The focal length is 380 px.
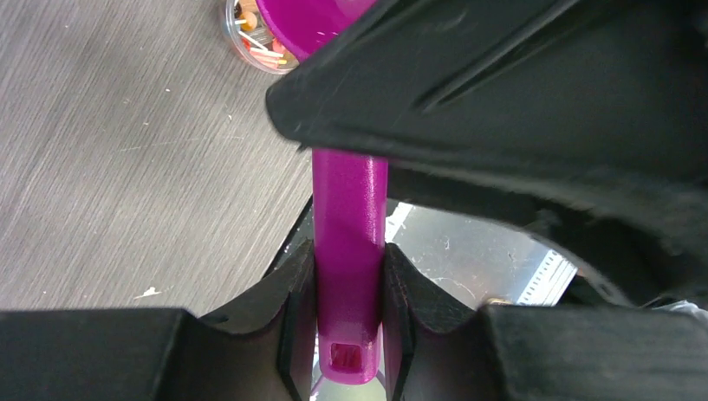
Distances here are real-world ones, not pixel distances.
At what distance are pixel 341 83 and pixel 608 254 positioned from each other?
0.373 feet

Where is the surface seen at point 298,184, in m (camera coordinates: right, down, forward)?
(-0.060, -0.018, 0.409)

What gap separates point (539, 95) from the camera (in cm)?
7.1

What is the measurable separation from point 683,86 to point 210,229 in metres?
0.378

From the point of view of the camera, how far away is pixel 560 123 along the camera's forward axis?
0.069 meters

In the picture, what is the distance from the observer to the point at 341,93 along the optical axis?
81 millimetres

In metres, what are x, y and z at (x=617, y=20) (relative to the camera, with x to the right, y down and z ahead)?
(0.049, -0.033, 0.069)

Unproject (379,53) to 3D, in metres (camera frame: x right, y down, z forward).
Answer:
(0.006, -0.031, 0.079)

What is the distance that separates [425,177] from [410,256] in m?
0.387

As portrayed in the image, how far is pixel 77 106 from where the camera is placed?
0.297 meters

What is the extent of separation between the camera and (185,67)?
0.323m

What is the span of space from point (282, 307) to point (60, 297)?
366mm

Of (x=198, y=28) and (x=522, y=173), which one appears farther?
(x=198, y=28)

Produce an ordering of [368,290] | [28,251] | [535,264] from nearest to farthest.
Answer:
[368,290] → [28,251] → [535,264]

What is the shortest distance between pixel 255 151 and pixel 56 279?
0.209 meters

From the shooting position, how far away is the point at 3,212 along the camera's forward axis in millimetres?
297

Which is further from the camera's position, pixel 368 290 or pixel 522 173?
pixel 368 290

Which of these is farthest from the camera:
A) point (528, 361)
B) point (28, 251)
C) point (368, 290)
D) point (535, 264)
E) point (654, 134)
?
point (535, 264)

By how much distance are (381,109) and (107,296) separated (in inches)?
15.08

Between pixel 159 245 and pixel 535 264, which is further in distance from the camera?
pixel 535 264

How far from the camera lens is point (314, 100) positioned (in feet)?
0.269

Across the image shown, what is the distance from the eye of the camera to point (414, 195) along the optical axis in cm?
14.4

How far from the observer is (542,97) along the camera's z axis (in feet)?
0.232
